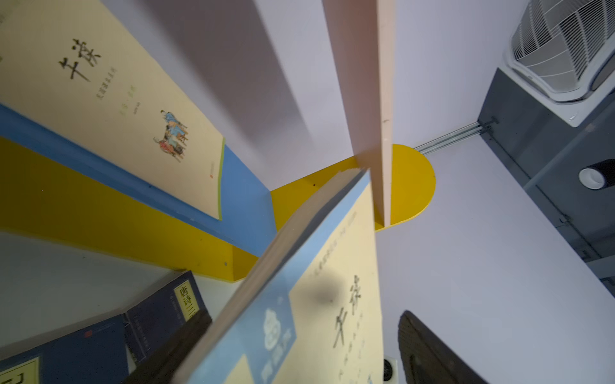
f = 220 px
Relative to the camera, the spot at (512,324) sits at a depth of 64.1 centimetres.
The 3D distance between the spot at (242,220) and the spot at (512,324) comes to 83.6 centimetres.
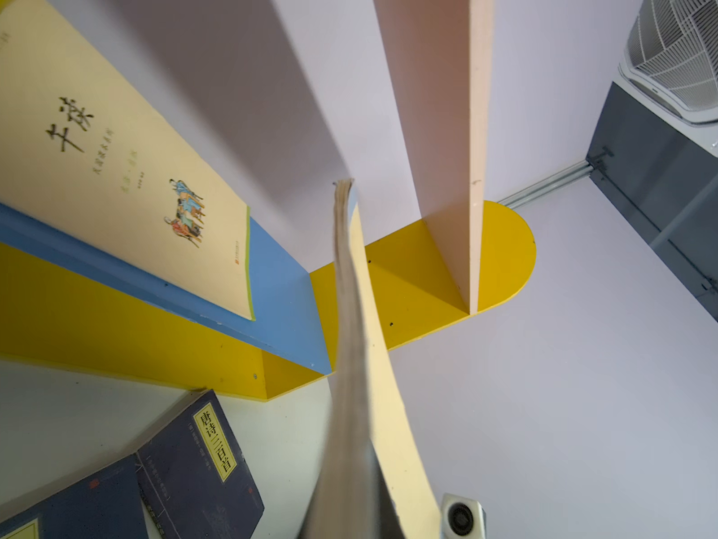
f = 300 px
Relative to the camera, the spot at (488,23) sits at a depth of 14.4 centimetres.
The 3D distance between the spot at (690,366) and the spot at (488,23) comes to 93.1 centimetres.
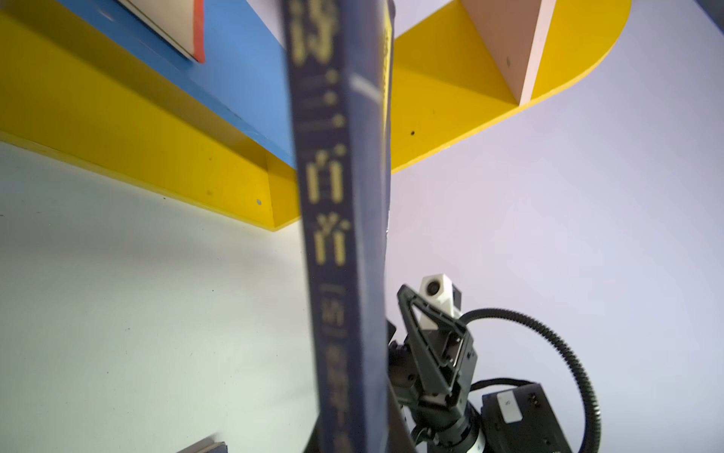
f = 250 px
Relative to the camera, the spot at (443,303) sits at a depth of 30.1 centimetres.
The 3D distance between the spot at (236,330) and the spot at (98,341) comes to 13.0 centimetres.
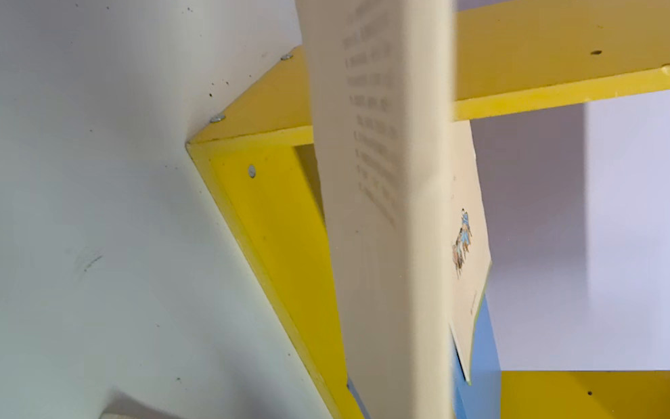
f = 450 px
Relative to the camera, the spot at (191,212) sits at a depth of 34.1 centimetres.
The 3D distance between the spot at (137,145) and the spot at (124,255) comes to 6.2 centimetres.
